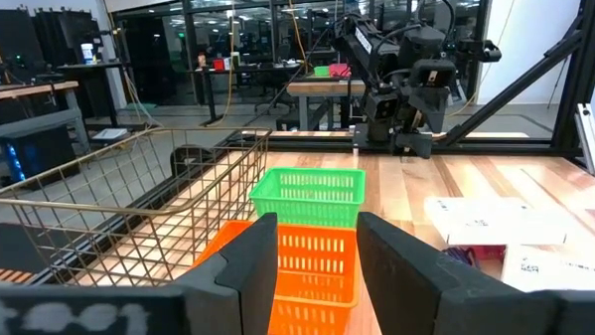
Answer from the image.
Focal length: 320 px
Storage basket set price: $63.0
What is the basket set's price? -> $63.0
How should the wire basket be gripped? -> By its top rim
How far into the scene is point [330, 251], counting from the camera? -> Point [330, 251] sits about 35 centimetres away.
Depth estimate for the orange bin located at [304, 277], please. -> I'd estimate 35 centimetres.
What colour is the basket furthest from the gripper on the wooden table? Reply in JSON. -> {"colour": "green"}
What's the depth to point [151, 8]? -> Roughly 429 centimetres.
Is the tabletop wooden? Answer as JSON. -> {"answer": "yes"}
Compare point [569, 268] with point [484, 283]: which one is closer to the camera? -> Looks like point [484, 283].
